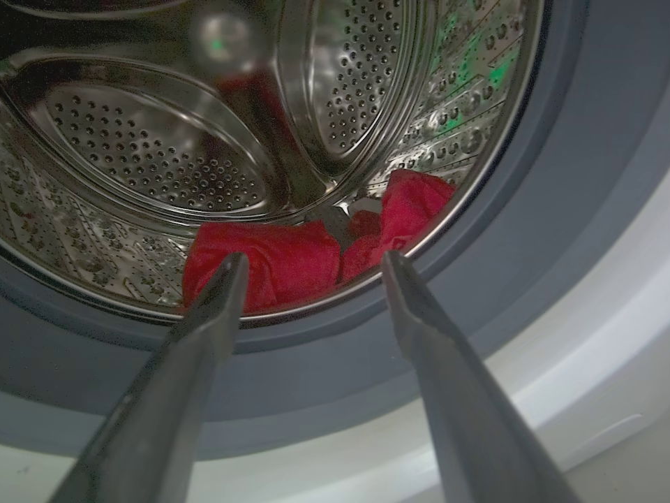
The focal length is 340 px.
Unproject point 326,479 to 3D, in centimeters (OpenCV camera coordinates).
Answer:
(-0.6, 15.8, 24.1)

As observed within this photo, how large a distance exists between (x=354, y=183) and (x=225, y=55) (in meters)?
0.250

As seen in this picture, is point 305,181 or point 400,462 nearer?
point 400,462

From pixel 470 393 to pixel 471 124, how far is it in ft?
1.286

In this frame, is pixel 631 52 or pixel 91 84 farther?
pixel 91 84

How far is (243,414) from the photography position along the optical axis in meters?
0.179

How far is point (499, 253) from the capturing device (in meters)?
0.204

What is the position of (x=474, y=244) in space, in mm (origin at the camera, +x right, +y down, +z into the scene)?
(87, -4, 220)

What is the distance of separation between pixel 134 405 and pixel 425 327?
0.198 ft

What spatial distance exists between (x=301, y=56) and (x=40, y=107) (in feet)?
1.043

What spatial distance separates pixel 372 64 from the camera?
480 millimetres

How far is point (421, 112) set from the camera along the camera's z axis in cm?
47.9

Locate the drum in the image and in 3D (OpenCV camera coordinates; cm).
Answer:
(153, 140), at (-23.9, -14.7, 43.9)

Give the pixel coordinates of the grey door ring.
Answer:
(503, 279)

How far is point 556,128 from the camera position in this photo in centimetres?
18.3

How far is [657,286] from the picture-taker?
0.211 metres

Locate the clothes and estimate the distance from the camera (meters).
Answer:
(272, 261), 0.308 meters

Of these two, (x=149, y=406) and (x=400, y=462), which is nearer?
(x=149, y=406)

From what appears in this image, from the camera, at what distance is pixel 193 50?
0.389 metres

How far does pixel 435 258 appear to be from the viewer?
0.240 m
